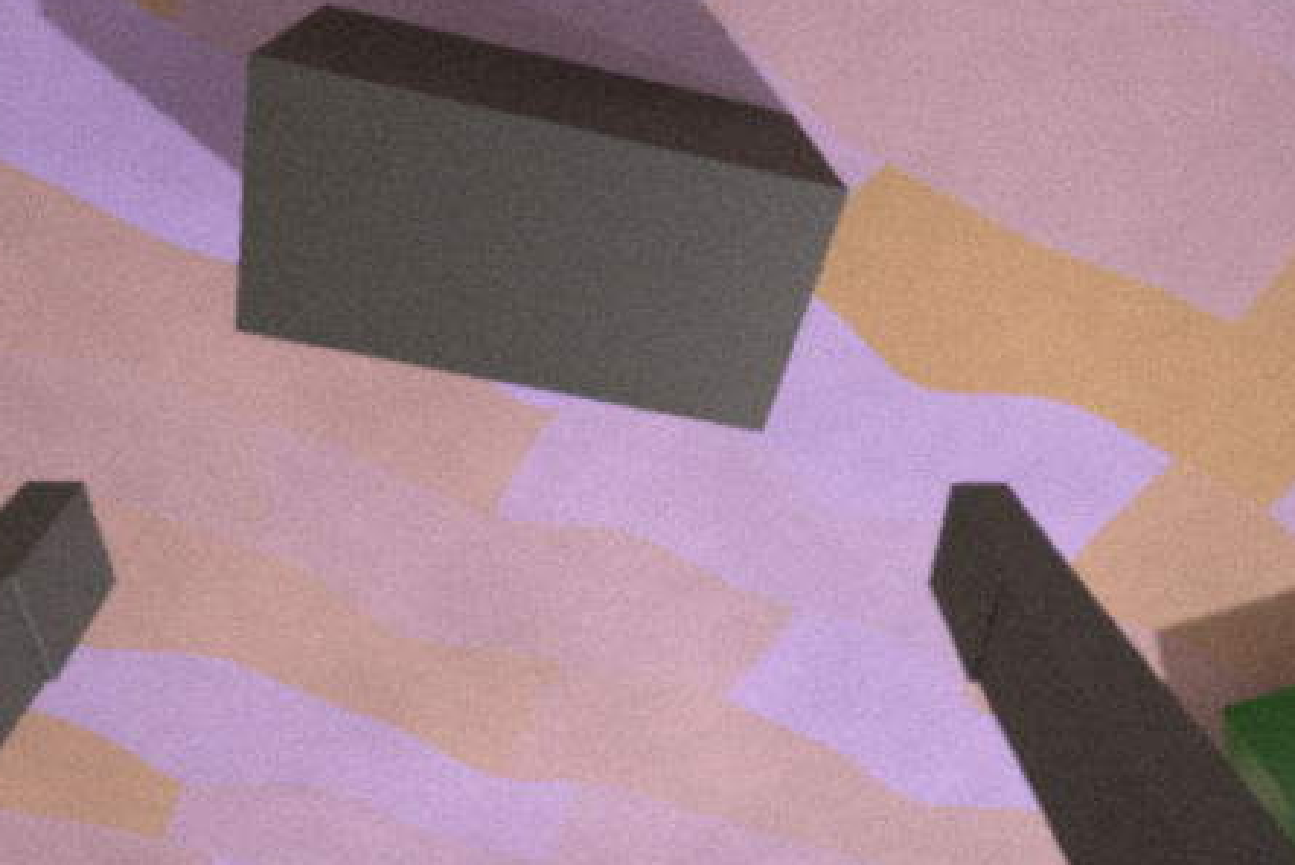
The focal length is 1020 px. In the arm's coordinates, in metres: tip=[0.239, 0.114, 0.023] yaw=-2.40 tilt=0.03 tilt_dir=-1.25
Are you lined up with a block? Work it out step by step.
Block: at (528, 219)
Where the gripper would land: (541, 310)
Error right in the image ≈ -0.002 m
Error up in the image ≈ 0.017 m
Image right, in the arm's axes = (cos(yaw), sin(yaw)) = (cos(-2.40), sin(-2.40)) = (-0.737, -0.675)
Image up, in the arm's axes = (-sin(yaw), cos(yaw)) = (0.675, -0.737)
Move = error right · image right + error up · image up = -0.002 · (-0.737, -0.675) + 0.017 · (0.675, -0.737) = (0.013, -0.011) m
Goal = tip + move = (0.239, 0.114) + (0.013, -0.011) = (0.252, 0.103) m
Distance to move = √(0.013² + (-0.011)²) = 0.017 m
Lined up (within 0.02 m)? 0.017 < 0.02, so yes
